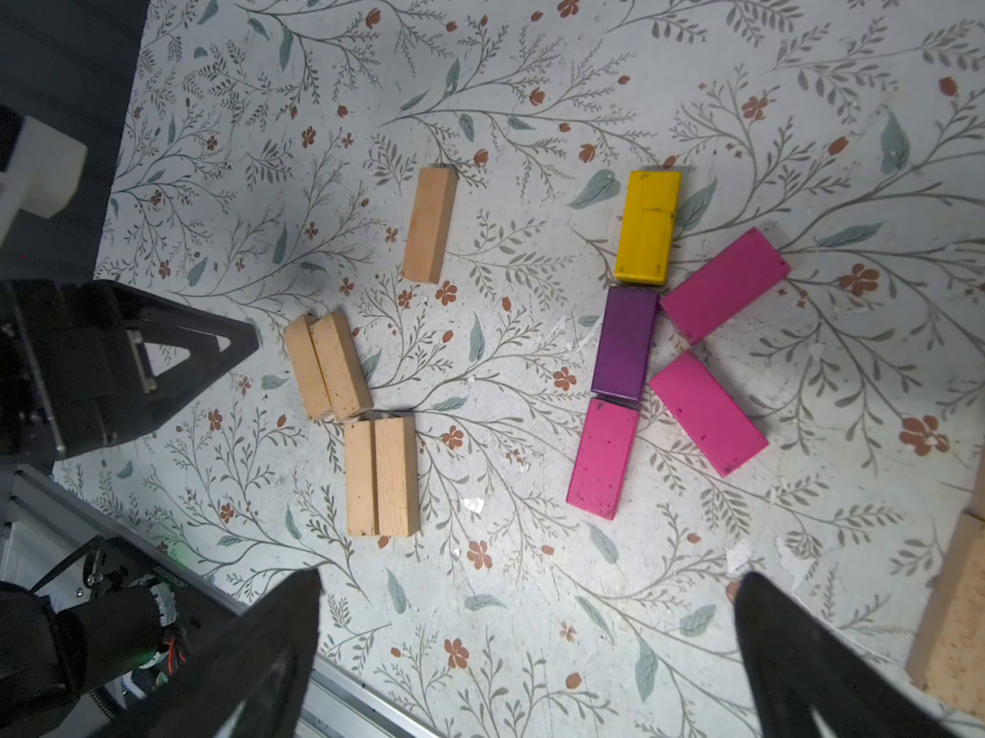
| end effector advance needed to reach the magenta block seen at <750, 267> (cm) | 16 |
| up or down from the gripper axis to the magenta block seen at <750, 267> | up |
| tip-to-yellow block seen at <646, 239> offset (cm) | right 6, then up 4, then forward 18 |
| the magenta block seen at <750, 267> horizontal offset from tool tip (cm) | right 11 |
